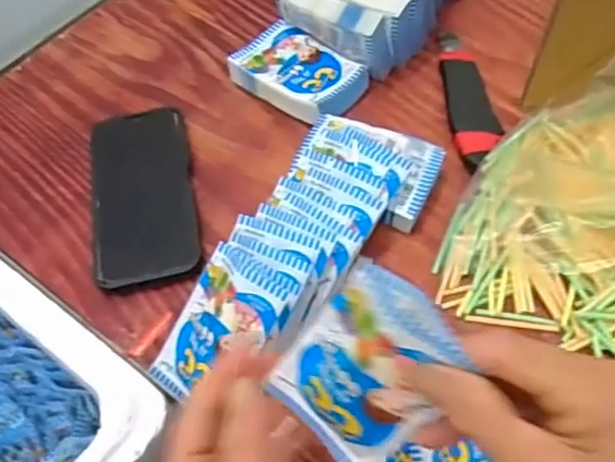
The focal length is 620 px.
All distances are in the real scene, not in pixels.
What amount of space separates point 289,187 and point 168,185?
10.7cm

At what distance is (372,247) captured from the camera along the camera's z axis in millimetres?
460

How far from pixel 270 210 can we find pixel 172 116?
154 mm

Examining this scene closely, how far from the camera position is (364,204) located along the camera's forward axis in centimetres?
43.8

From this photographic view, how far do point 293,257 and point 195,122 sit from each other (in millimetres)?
189

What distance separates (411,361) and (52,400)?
0.377m

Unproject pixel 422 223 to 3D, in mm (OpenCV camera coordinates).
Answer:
(87, -5, 472)

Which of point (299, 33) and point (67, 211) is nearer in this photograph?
point (67, 211)

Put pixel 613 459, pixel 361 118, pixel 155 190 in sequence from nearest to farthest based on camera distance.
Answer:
pixel 613 459 < pixel 155 190 < pixel 361 118

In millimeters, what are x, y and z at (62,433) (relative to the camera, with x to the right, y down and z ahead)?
(-197, 163, 502)

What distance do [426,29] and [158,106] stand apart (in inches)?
10.02

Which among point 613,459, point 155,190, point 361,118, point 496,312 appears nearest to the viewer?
point 613,459

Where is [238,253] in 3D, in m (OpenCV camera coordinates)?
(-0.045, 0.015, 0.405)

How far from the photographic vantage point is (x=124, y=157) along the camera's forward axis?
508 millimetres

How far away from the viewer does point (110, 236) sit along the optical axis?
470 millimetres

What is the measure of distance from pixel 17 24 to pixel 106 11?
276 millimetres

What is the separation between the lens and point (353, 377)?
0.880ft

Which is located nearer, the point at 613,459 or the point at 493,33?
the point at 613,459

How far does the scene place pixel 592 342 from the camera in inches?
15.85

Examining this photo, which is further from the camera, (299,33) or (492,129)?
(299,33)

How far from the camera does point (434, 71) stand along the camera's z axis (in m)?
0.558

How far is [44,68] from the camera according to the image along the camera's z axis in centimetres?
59.5

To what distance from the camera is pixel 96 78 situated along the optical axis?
0.584 m
